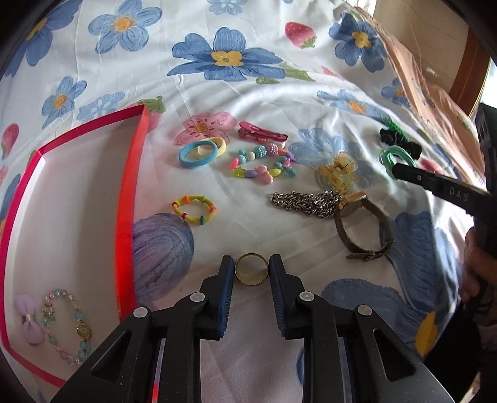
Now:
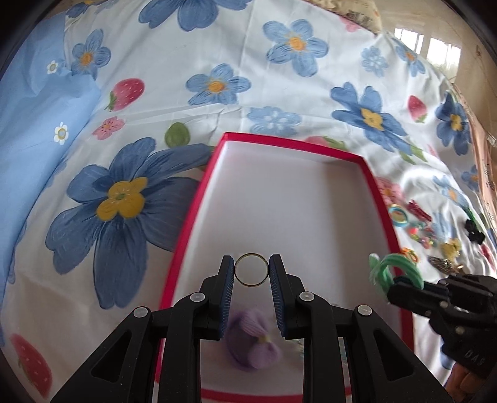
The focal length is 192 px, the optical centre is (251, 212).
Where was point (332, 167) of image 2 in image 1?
[119, 132]
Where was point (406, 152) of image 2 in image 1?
[275, 77]
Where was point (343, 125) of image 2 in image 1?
[174, 78]
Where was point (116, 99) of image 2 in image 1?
[5, 147]
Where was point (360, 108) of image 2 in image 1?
[211, 53]
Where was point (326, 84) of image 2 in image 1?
[164, 46]
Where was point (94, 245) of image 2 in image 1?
out of view
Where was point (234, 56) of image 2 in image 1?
[72, 66]
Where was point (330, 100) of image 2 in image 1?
[172, 59]
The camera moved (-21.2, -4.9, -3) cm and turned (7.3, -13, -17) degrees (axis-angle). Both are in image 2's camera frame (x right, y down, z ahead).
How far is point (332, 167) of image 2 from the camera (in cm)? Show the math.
Match in image 1: (119, 132)
Lens distortion: too large to triangulate
Depth by eye ≈ 26.1 cm
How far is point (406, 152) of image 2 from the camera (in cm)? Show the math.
Match in image 1: (275, 77)
Lens distortion: too large to triangulate
Depth by eye ≈ 36.9 cm
